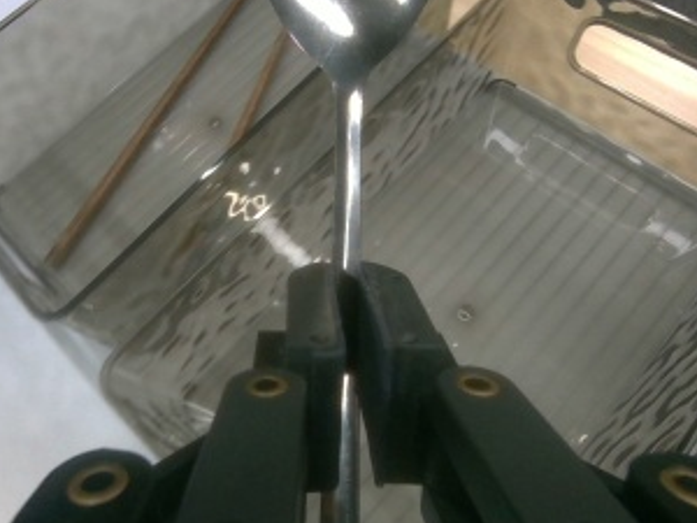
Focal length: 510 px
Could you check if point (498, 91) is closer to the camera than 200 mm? No.
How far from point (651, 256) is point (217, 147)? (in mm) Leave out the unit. 237
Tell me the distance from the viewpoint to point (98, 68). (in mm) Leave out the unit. 298
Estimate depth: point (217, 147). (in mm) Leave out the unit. 294
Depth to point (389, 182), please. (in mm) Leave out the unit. 280
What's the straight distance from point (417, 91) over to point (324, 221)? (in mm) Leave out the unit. 79
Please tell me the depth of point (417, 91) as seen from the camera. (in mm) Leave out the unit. 236
